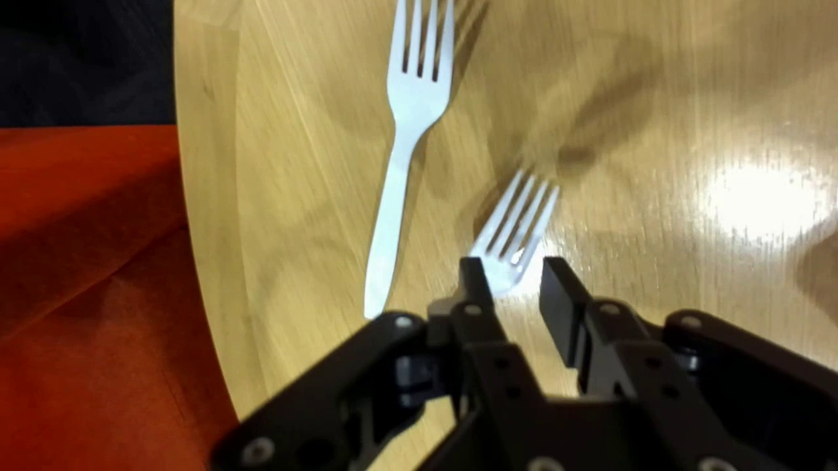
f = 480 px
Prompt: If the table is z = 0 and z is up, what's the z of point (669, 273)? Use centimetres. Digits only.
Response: 0.0

